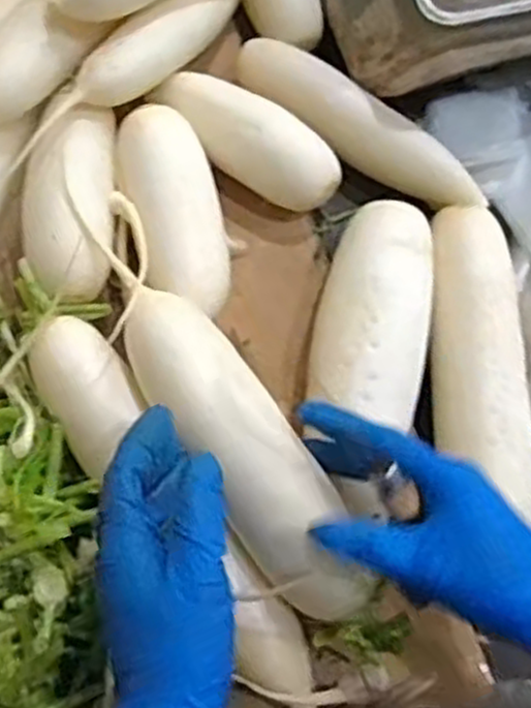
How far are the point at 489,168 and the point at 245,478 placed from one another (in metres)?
0.334

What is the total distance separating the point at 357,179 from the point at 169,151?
0.151m

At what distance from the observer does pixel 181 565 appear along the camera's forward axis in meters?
0.365

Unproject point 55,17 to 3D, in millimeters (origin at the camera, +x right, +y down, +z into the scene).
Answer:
(-143, -228, 521)

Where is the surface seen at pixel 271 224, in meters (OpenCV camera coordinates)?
(0.002, -0.098, 0.605)

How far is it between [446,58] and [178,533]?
0.405 metres

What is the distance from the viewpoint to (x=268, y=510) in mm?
449

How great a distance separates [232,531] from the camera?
0.466 metres

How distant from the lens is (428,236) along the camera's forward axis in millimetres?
559

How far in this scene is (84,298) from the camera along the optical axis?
517 millimetres

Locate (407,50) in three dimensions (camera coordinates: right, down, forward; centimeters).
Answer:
(9.9, -21.8, 58.2)

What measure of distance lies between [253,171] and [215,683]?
35.4 centimetres

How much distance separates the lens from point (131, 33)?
549mm

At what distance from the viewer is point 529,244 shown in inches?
23.09

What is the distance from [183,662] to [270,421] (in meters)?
0.153

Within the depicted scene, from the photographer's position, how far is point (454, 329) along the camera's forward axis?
0.554 metres

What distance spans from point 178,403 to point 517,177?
32.4cm

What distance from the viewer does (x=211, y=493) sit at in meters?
0.381
